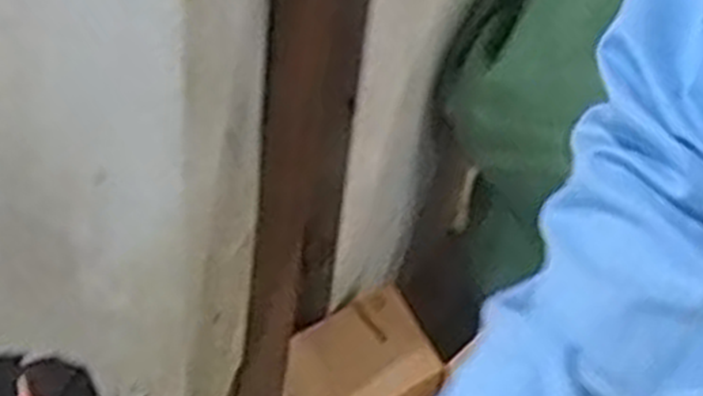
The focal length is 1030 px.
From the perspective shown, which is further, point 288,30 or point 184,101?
point 288,30

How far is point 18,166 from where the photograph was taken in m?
0.982

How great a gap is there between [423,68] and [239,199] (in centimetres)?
35.6

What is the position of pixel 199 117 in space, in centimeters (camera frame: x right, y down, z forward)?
(-12.9, -6.7, 88.0)

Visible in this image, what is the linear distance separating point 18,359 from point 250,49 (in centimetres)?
34.8

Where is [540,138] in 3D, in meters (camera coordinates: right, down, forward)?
(0.235, -0.073, 1.284)

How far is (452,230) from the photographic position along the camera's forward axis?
69.29 inches

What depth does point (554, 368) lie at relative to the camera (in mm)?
410

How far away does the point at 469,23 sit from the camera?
138.8 cm

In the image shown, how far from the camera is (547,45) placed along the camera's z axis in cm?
126.7

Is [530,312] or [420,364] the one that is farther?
[420,364]

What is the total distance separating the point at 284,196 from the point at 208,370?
0.213 meters

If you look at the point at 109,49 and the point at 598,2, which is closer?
the point at 109,49

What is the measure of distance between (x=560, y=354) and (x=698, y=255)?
73mm

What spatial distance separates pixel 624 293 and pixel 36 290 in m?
0.780

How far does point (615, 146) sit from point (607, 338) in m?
0.086

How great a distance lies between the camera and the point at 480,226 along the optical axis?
59.50 inches

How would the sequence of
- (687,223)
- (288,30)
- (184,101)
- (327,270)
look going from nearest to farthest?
(687,223)
(184,101)
(288,30)
(327,270)

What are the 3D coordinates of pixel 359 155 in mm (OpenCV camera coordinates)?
(9, -46, 1140)

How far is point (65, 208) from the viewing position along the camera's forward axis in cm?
97.6

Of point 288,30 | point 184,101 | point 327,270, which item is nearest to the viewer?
point 184,101

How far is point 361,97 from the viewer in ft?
3.517

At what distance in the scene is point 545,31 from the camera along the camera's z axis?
126.9 centimetres
